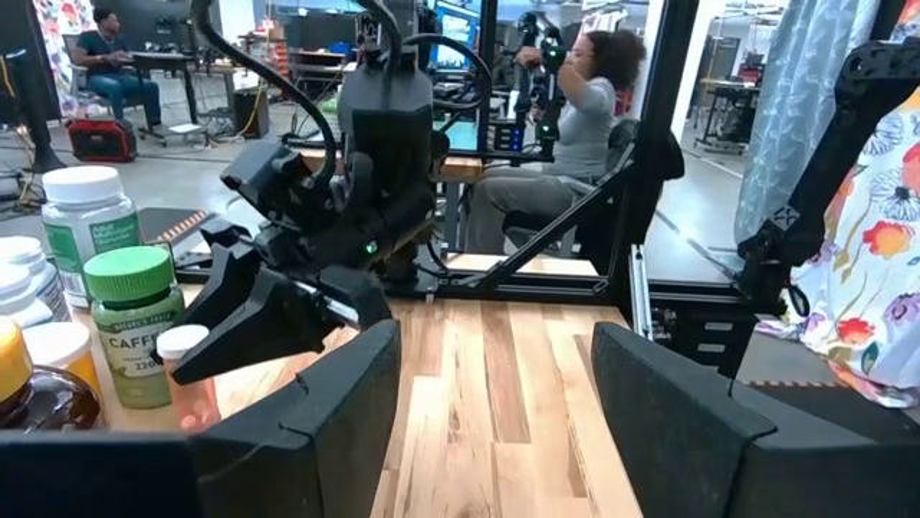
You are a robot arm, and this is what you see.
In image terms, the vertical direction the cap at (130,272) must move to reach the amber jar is down.
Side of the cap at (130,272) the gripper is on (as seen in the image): right
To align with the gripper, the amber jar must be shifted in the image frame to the right.
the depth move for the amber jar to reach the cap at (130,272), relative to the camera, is farther
